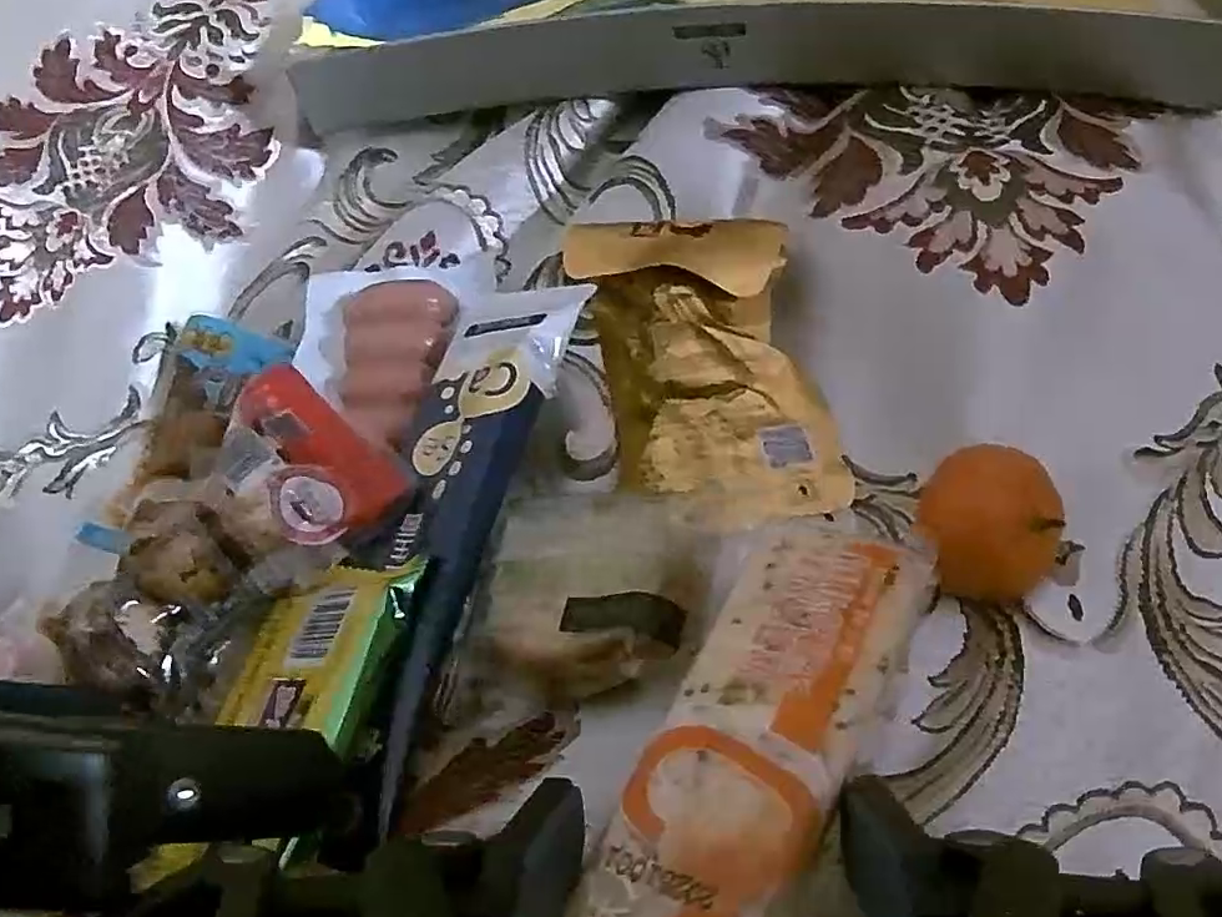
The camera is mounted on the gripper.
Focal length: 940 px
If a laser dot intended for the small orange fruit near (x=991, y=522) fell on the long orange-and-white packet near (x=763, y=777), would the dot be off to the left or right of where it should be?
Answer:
left
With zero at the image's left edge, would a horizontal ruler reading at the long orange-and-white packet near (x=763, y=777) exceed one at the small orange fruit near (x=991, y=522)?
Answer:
no
